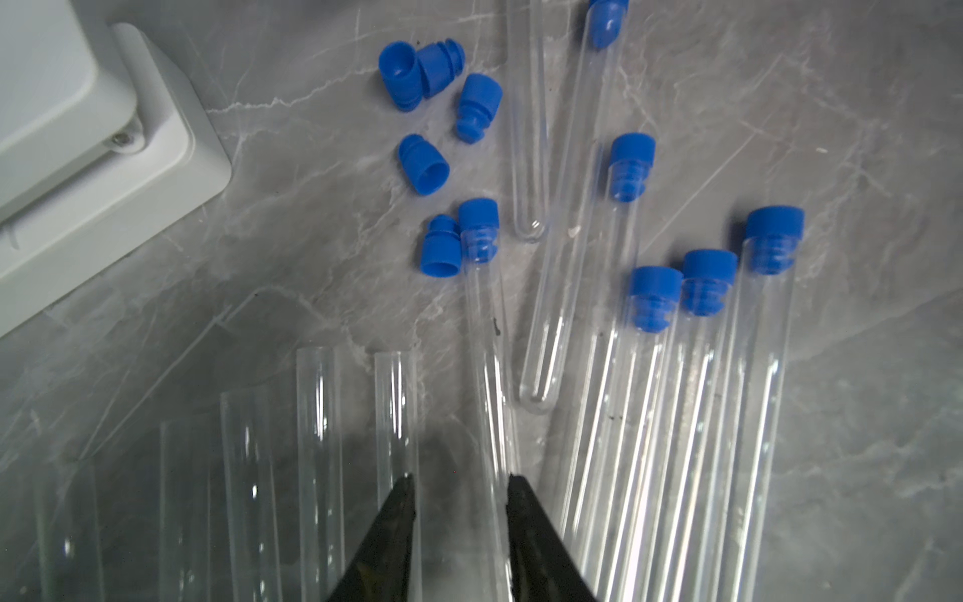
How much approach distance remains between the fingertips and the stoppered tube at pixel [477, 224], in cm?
6.1 cm
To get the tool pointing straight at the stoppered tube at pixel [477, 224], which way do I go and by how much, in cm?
0.4 cm right / 5.6 cm up
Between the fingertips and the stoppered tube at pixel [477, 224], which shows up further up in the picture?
the stoppered tube at pixel [477, 224]
